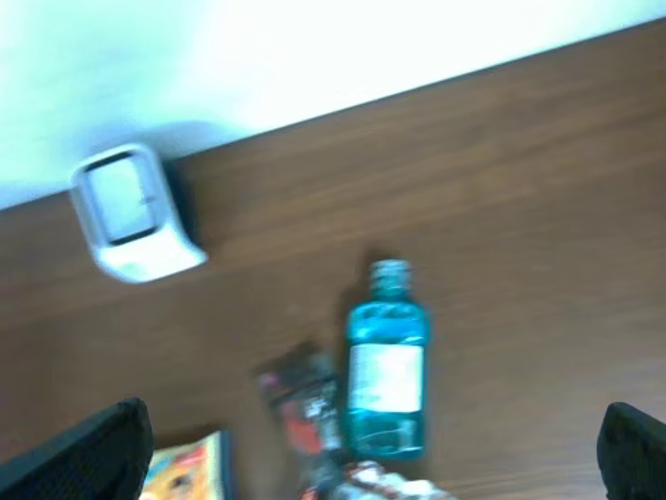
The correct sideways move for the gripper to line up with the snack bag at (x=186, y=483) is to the left.
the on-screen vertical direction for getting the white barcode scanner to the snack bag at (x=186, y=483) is down
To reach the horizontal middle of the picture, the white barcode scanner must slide right.
